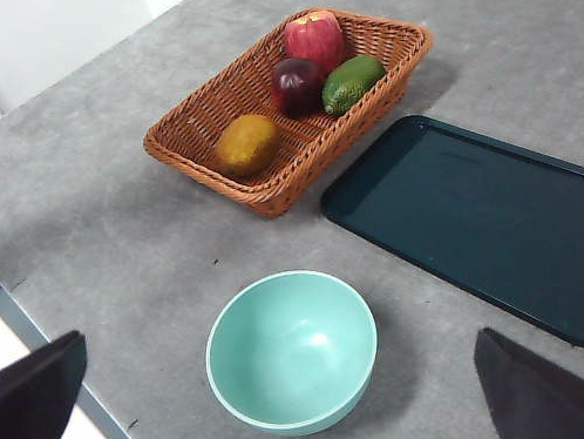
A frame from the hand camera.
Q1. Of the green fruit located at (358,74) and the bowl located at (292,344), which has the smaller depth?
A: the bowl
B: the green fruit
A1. A: the bowl

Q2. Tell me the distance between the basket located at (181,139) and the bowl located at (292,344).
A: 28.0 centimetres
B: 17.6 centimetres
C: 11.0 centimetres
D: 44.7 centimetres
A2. A: 28.0 centimetres

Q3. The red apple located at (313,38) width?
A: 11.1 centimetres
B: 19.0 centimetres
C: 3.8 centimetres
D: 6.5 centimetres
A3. D: 6.5 centimetres

